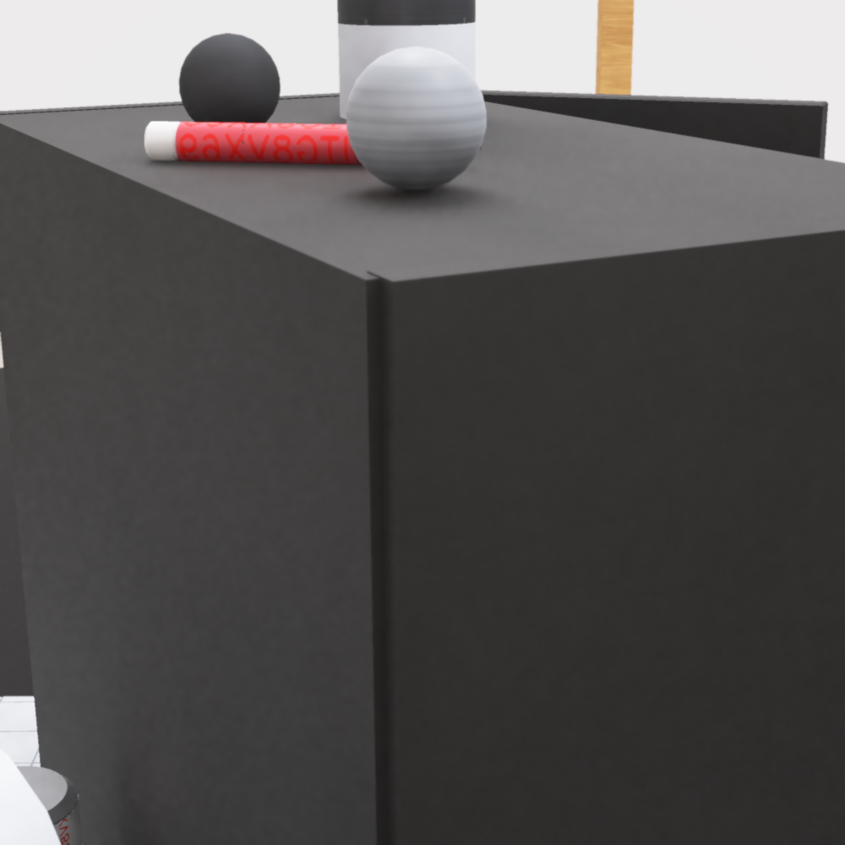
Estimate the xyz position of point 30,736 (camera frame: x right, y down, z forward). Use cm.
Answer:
(-24.3, 19.5, 94.9)

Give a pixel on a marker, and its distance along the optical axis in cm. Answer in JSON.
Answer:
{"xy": [249, 143], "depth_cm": 52.7}

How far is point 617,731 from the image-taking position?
0.409 metres

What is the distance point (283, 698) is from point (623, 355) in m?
0.144

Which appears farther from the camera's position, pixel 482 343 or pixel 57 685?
pixel 57 685

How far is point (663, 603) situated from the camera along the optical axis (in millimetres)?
404

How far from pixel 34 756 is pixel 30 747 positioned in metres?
0.012

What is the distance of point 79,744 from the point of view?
27.54 inches

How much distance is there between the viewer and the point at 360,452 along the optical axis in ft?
1.192

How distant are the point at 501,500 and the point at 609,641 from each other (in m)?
0.056

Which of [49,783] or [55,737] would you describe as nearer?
[49,783]

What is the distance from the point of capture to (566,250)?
37.5 cm

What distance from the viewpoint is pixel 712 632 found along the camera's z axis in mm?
415

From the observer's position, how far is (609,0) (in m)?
2.757

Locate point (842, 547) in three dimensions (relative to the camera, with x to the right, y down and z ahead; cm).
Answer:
(11.8, 3.5, 42.9)

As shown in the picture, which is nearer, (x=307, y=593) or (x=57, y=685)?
(x=307, y=593)

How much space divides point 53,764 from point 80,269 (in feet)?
0.987

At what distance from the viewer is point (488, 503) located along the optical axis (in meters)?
0.370
